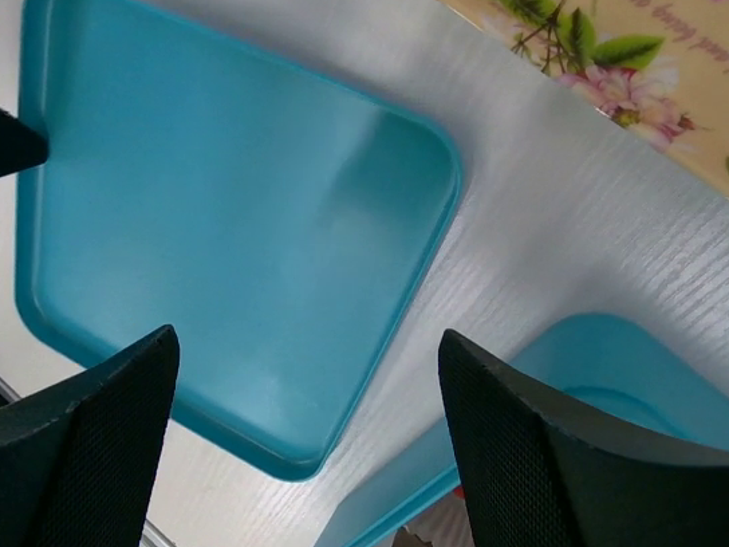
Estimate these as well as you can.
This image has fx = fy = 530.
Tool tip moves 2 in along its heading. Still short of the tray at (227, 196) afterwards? yep
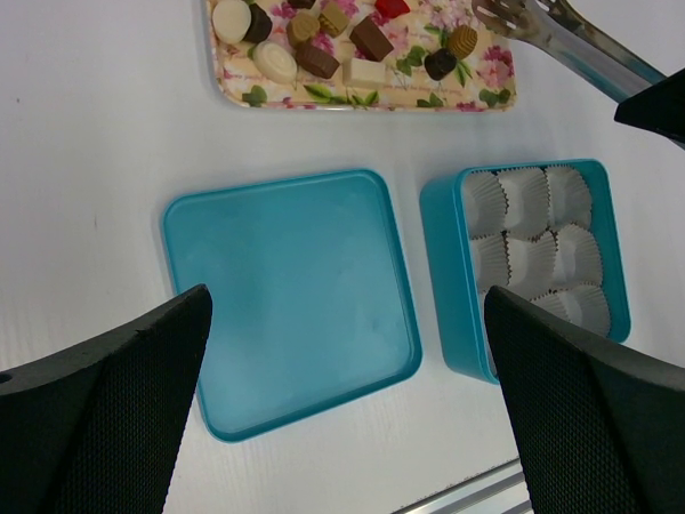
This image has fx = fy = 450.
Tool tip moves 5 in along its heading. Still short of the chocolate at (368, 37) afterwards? yep
